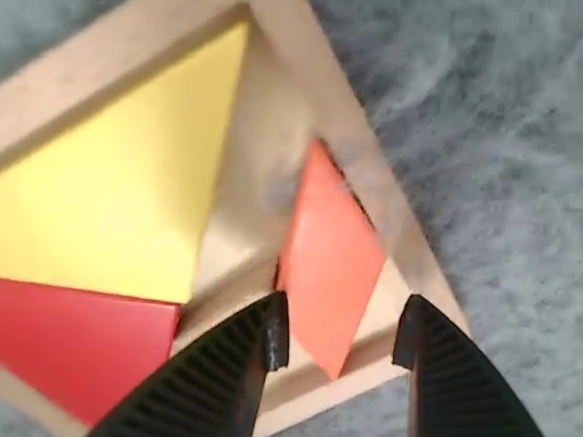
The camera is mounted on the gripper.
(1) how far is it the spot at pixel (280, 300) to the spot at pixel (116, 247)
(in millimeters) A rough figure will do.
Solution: 40 millimetres
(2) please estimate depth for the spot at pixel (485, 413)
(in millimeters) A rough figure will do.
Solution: 85 millimetres
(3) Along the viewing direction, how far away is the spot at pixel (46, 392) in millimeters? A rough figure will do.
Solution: 135 millimetres
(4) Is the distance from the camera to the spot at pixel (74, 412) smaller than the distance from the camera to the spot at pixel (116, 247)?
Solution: nope
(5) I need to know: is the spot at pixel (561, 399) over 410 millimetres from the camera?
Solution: nope
